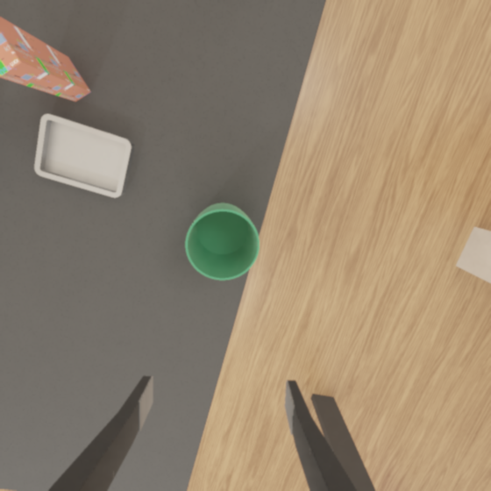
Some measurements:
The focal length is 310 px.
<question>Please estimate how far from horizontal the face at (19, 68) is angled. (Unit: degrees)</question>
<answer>89</answer>
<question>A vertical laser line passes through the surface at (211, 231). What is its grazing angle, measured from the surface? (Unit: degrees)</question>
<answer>90</answer>
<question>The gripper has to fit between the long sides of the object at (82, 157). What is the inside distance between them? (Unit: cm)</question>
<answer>7</answer>
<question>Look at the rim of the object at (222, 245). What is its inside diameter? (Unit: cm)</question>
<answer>9</answer>
